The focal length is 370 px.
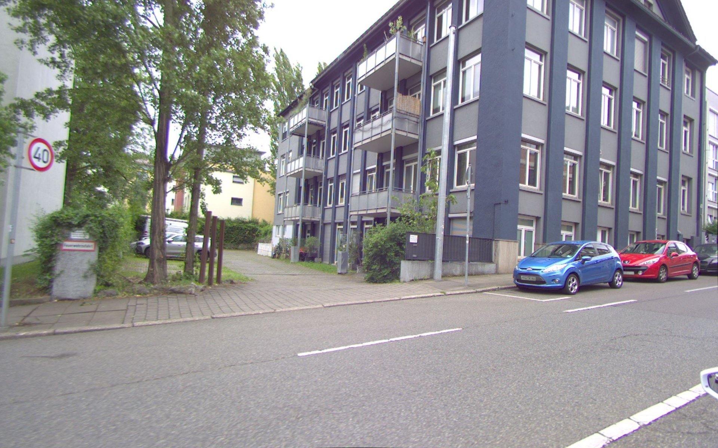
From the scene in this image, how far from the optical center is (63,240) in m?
7.91

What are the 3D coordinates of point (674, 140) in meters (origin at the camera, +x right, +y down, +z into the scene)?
(19.21, -5.10, 22.61)

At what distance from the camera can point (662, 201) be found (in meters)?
22.2

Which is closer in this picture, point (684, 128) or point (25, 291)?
point (25, 291)

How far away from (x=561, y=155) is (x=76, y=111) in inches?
731

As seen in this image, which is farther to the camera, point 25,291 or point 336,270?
point 336,270

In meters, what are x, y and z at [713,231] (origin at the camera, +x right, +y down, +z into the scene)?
(26.48, 0.33, 27.71)

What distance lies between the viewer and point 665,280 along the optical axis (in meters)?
12.6

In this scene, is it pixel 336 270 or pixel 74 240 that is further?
pixel 336 270

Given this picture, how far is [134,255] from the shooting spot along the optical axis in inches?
790

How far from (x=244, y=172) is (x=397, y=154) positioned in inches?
428

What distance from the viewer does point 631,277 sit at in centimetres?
1362

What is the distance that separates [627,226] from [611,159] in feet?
12.5

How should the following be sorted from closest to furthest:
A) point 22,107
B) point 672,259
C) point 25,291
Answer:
point 25,291, point 22,107, point 672,259

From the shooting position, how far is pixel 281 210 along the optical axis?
37.5 meters

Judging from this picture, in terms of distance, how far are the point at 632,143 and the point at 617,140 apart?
5.37ft

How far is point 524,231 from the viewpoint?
16369 mm

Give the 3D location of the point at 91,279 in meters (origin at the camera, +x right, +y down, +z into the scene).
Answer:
(-5.98, 1.14, 8.16)

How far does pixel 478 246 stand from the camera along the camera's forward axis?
14312mm

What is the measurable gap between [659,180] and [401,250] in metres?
18.2

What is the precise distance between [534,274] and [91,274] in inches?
434

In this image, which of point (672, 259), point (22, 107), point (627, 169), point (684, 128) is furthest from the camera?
point (684, 128)

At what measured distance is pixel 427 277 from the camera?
12312 mm
